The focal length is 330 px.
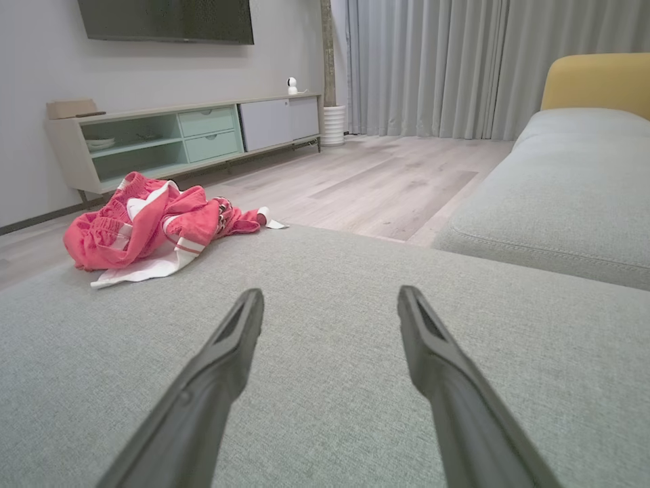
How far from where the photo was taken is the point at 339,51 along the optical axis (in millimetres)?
3687

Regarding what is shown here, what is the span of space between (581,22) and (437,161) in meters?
1.669

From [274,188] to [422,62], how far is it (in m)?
2.359

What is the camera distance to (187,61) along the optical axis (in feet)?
7.729

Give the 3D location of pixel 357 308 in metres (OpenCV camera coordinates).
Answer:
(0.029, 0.057, 0.288)

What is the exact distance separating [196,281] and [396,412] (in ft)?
0.830

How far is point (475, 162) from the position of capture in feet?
8.065

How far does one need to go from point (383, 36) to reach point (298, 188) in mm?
2447

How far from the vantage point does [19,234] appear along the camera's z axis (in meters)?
1.680

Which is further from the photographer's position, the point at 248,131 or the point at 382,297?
the point at 248,131

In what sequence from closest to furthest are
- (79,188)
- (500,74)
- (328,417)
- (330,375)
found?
(328,417)
(330,375)
(79,188)
(500,74)

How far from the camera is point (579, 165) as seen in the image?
750 mm

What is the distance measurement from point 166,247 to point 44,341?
7.05 inches

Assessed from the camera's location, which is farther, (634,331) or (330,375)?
(634,331)

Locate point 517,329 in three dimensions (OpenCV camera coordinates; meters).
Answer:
(0.149, 0.066, 0.251)

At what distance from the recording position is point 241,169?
2.759m

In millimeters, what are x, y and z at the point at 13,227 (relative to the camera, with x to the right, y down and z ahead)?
(-1639, -90, 1721)

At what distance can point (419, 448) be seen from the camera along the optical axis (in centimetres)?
17.1

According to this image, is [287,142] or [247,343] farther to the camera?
[287,142]

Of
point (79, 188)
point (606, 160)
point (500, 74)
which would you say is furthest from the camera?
point (500, 74)

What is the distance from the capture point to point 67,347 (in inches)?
11.16

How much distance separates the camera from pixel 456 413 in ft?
0.211

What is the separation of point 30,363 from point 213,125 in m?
2.173
